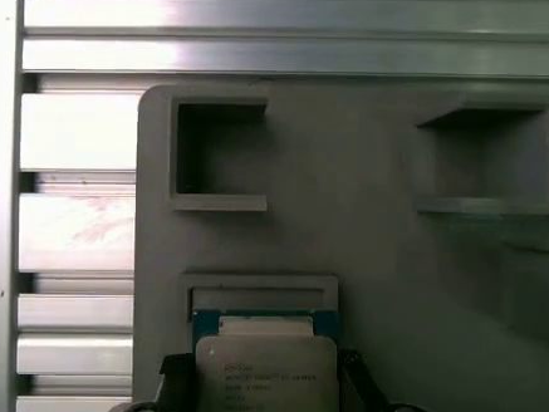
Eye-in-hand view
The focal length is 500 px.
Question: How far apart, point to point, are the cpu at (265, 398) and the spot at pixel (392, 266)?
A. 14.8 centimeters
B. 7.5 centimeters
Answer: B.

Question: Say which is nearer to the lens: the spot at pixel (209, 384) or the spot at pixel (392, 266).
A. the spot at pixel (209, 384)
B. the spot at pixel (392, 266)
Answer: A.

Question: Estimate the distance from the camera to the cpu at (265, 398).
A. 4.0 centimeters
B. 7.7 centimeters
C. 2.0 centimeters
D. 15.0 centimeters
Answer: D.

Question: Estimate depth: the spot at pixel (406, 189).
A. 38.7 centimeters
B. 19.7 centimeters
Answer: B.

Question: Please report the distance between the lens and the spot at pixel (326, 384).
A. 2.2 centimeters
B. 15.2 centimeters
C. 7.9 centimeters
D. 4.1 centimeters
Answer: B.

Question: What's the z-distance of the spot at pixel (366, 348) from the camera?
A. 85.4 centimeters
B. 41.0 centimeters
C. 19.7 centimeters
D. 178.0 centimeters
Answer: C.

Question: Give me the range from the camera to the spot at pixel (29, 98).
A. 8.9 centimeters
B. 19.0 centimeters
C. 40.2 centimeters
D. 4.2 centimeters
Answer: B.

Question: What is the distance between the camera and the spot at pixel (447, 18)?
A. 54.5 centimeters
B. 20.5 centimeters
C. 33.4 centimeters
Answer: B.

